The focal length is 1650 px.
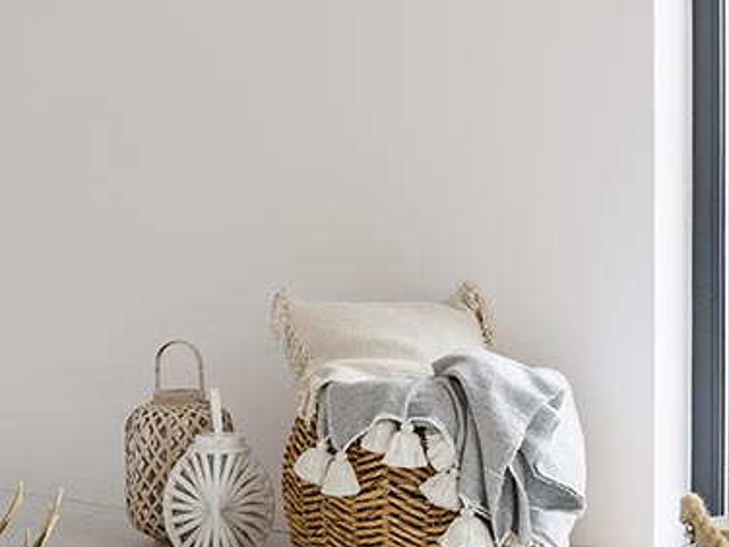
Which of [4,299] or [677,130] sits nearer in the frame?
[677,130]

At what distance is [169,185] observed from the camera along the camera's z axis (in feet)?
13.2

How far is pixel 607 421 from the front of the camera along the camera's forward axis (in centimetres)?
332

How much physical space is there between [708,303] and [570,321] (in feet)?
0.87

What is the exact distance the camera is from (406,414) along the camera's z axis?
9.68 feet

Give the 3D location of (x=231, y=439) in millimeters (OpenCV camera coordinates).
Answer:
(-274, 342, 3403)

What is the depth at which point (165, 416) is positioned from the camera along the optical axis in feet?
11.5

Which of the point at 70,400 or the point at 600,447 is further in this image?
the point at 70,400

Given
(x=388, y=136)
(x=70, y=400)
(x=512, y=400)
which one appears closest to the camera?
(x=512, y=400)

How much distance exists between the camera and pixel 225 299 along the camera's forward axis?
3909mm

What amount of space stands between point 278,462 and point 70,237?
92 centimetres

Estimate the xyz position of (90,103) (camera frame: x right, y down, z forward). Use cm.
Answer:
(-71, -44, 422)

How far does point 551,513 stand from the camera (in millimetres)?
3005

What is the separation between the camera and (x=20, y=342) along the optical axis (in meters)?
4.42

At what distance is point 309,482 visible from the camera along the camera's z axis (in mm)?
3074

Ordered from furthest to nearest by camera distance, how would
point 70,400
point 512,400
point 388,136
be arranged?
point 70,400, point 388,136, point 512,400

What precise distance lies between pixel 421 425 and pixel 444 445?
0.18 feet

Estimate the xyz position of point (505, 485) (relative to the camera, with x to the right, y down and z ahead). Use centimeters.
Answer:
(24, 37, 297)

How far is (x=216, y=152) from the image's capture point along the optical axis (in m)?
3.93

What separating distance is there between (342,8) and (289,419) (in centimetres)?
93

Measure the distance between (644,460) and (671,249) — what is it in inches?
16.2

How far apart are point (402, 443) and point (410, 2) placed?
1081 millimetres

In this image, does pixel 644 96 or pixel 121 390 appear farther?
pixel 121 390
